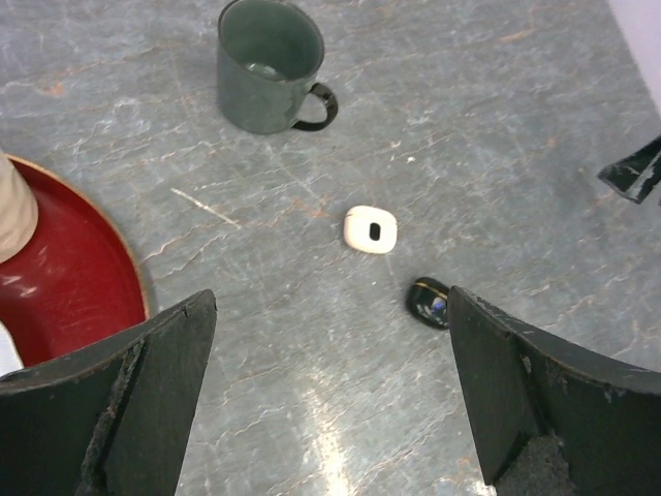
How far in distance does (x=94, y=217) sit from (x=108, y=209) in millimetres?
27

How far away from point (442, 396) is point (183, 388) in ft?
1.052

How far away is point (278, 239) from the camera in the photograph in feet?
1.245

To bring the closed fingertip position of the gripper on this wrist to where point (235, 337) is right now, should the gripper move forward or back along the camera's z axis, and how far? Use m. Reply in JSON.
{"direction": "forward", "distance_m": 0.192}

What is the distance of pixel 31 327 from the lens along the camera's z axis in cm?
29.4

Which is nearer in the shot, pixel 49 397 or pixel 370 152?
pixel 49 397

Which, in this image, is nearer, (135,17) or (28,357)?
(28,357)

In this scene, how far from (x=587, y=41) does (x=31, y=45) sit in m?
0.756

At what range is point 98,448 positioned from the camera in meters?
0.076

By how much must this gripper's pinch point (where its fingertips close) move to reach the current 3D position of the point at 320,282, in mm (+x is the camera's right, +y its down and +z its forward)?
(-13, 12, 231)

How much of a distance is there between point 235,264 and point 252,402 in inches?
4.65

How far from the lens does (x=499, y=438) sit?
0.103 m

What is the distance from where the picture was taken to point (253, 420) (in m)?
0.327

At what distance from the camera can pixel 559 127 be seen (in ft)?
1.842

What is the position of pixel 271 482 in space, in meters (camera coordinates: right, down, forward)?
(-0.052, 0.184, 0.318)

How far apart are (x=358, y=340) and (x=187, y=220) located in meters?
0.189

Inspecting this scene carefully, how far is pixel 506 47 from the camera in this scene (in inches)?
22.70

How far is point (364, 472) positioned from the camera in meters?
0.342

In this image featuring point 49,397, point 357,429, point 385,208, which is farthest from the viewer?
point 385,208

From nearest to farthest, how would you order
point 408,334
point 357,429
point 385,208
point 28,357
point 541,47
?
point 28,357, point 357,429, point 408,334, point 385,208, point 541,47

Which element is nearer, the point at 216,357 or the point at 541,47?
the point at 216,357

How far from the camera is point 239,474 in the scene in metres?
0.312

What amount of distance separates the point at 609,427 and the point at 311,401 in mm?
308

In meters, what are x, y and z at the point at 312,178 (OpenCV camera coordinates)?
(-0.024, -0.073, 0.411)

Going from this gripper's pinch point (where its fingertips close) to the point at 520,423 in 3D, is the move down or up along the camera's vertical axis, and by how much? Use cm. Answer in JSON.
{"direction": "down", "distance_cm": 2.1}

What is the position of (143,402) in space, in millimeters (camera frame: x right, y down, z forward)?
(-45, 36, 94)

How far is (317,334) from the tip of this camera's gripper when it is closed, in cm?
22.4
